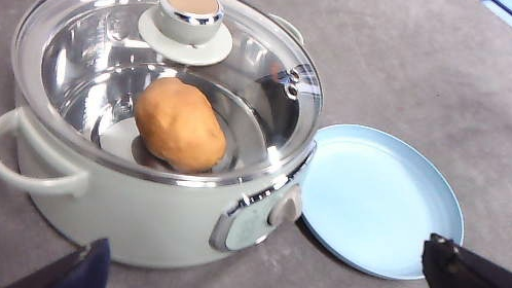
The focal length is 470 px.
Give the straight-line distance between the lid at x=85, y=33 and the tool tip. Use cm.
33.6 centimeters

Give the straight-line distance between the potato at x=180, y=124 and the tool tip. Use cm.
27.4 centimeters

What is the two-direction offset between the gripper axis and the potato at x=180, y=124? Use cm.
left 7.4 centimeters; down 4.0 centimeters

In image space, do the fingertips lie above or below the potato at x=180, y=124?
below

